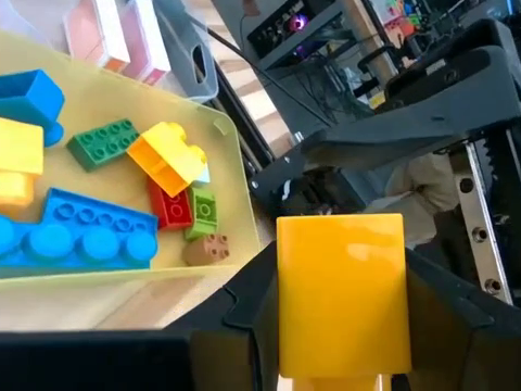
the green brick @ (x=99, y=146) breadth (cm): 3
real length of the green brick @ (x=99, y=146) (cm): 6
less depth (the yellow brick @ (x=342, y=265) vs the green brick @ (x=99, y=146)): yellow brick
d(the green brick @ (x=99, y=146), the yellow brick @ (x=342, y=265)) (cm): 33
